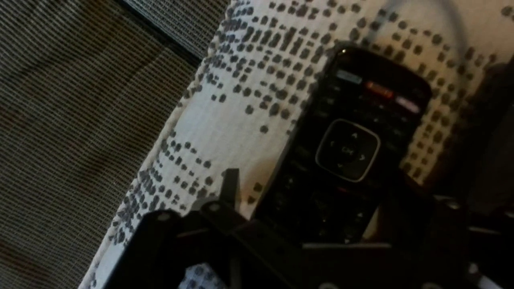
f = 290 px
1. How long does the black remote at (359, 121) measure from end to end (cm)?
Around 10 cm.
